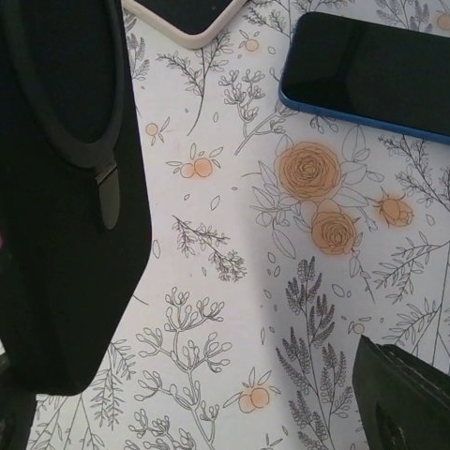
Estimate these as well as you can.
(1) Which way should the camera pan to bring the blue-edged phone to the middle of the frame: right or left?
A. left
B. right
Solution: B
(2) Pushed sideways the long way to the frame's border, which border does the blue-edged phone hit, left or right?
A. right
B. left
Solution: B
